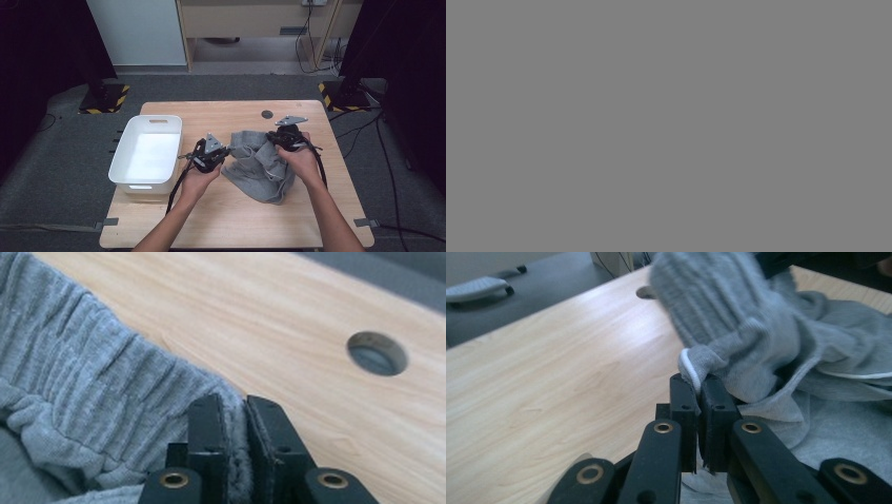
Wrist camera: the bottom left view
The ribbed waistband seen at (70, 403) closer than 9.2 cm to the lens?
no
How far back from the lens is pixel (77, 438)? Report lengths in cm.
Pixel (77, 438) sits about 15.5 cm away.
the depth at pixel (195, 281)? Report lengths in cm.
33.6 cm from the camera.
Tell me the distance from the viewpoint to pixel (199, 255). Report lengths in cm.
Somewhere near 36.3 cm.
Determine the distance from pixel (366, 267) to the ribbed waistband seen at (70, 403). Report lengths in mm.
I get 1503 mm.
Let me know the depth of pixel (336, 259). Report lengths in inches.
Roughly 57.5 in.
